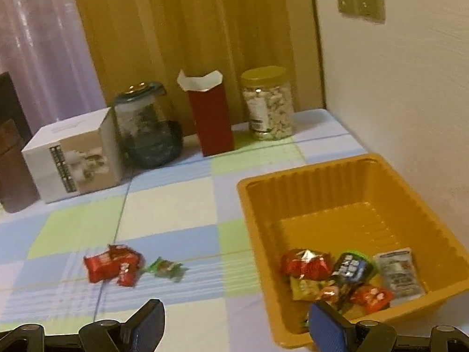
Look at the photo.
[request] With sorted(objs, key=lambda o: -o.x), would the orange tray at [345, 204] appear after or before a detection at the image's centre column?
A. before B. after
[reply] A. before
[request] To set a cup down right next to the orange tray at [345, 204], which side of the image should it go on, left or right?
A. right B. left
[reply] A. right
